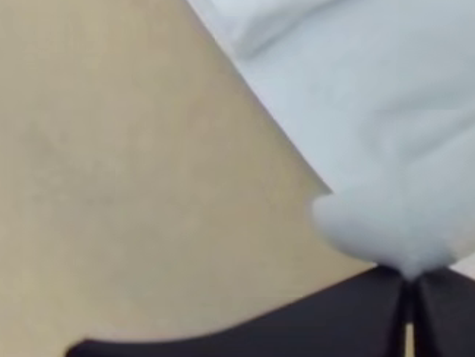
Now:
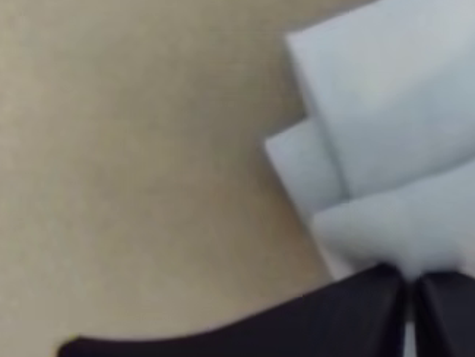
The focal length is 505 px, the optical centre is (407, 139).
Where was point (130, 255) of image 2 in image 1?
out of view
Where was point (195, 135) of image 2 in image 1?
out of view
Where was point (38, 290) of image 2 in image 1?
[40, 34]
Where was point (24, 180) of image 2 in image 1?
out of view
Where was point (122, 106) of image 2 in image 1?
out of view
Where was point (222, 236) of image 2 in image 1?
out of view
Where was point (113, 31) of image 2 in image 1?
out of view
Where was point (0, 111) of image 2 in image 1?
out of view
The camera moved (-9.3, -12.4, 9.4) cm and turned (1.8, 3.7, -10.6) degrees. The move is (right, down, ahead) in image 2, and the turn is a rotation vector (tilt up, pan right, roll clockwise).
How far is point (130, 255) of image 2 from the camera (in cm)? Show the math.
In image 1: out of view, so can't triangulate
Depth ~ 10.9 cm
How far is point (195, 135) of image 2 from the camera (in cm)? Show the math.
In image 1: out of view, so can't triangulate
Depth ~ 11.1 cm
